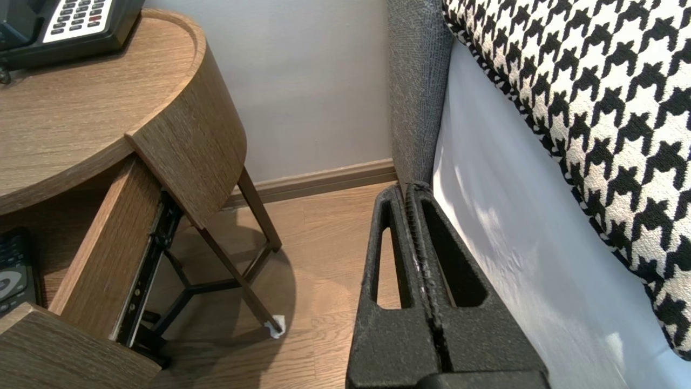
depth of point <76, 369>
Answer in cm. Roughly 25.4 cm
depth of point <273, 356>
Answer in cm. Roughly 80.1 cm
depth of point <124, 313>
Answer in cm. Roughly 31.2 cm
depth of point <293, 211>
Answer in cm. Roughly 108.7 cm
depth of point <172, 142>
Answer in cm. Roughly 35.2 cm
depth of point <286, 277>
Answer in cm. Roughly 93.2 cm
